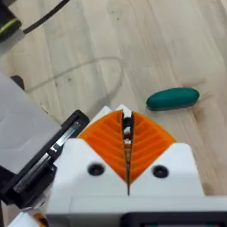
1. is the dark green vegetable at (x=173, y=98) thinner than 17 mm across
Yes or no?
no
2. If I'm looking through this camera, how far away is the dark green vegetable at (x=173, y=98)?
roughly 395 mm
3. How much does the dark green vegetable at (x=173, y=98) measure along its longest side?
roughly 92 mm
